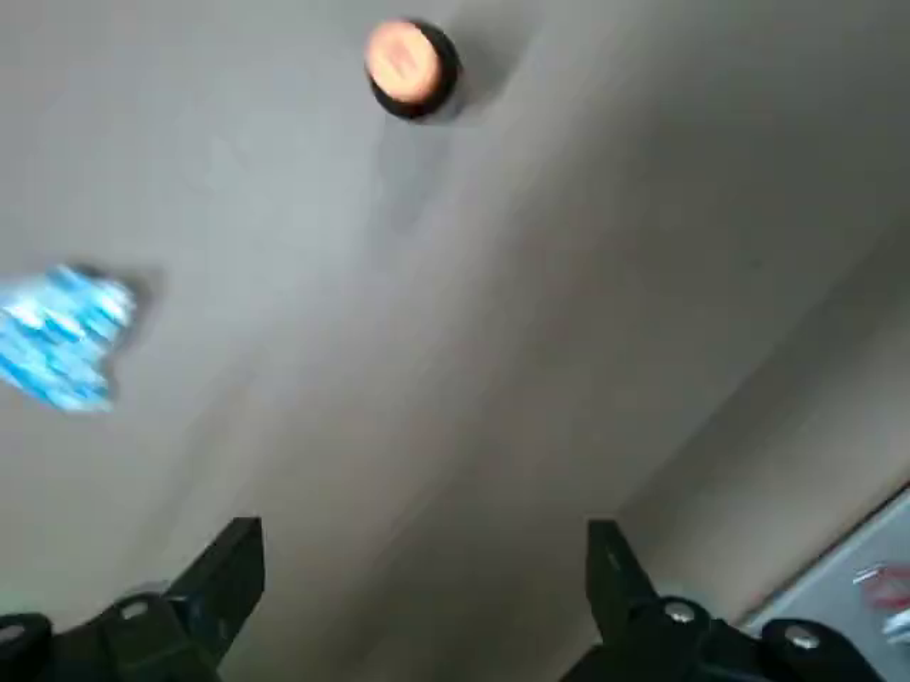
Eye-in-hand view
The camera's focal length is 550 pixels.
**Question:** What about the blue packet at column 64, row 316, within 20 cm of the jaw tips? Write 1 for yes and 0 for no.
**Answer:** 0

